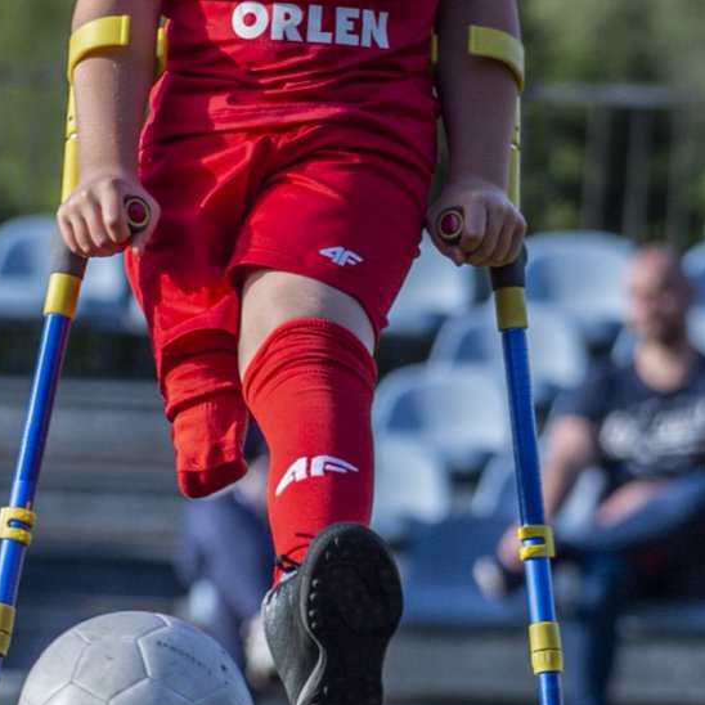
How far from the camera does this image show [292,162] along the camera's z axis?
4115mm

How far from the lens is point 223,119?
4150 mm

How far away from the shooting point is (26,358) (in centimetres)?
1322

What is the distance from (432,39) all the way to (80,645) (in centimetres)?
111

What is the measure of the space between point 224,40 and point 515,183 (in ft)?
1.73

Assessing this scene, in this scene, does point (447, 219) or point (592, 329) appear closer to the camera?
point (447, 219)

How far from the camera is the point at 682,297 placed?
9538 millimetres

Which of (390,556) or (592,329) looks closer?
(390,556)

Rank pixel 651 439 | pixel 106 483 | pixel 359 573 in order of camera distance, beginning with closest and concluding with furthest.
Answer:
pixel 359 573, pixel 651 439, pixel 106 483

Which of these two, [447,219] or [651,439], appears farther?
[651,439]

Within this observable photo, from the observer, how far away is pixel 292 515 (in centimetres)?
388

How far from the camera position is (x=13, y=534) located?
4.16 meters

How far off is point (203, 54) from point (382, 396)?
23.5 ft

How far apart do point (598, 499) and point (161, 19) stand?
5.50 m

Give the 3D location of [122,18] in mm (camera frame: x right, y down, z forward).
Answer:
(-353, -512, 4175)

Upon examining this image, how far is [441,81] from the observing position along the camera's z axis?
4.34 m

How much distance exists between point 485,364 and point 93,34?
763 centimetres

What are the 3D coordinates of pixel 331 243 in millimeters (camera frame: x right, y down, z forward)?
(-31, -161, 4053)

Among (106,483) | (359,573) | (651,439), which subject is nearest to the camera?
(359,573)

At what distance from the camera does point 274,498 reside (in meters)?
3.94

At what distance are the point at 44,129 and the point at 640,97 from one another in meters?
9.42

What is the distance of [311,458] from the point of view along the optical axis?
3904 mm

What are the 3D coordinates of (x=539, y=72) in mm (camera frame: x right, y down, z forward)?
(1350, -2015, 19687)
